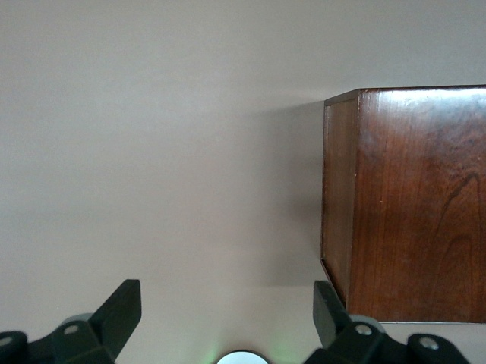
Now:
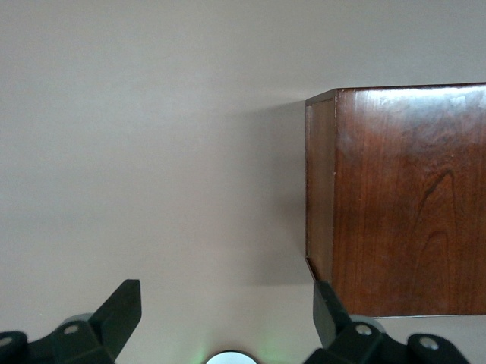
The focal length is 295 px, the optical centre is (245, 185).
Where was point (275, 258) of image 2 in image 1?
[289, 259]
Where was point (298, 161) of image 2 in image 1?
[316, 162]
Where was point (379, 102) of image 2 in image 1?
[403, 103]
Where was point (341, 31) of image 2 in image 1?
[362, 30]
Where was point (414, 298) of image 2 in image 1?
[434, 304]
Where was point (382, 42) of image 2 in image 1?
[404, 42]
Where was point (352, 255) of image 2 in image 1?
[371, 258]
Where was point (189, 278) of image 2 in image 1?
[203, 277]
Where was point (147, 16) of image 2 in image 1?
[168, 15]
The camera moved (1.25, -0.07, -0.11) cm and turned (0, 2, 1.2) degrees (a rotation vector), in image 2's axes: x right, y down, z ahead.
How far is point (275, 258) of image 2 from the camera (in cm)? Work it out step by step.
Match in image 1: (289, 259)
Lens distortion: small
Without the rotation = (289, 259) rotated by (0, -2, -1.2) degrees = (280, 258)
Shift in x = 280 − 275 = 5 px, too small to triangulate
Estimated depth ≈ 66.3 cm
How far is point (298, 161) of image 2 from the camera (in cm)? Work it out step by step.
Match in image 1: (316, 162)
Lens distortion: small
Without the rotation = (316, 162) rotated by (0, -2, -1.2) degrees = (305, 161)
Shift in x = 305 − 298 = 7 px, too small to triangulate
Estimated depth ≈ 61.7 cm
